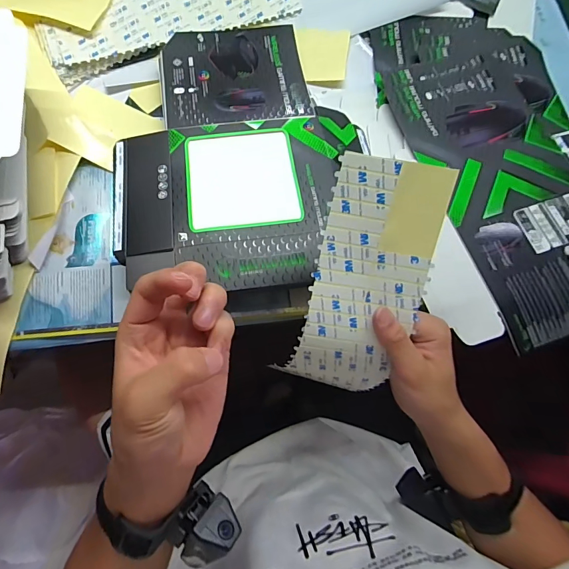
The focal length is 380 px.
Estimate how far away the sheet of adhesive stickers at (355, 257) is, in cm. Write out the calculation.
Opposite edges: (406, 162), (332, 386)
Actual size ≈ 20.5 cm
Size in the image = sqrt((406 - 332)^2 + (386 - 162)^2) = 236 px
Distance from the camera = focal length * actual size / size in the image = 380 * 20.5 / 236 = 33.0 cm
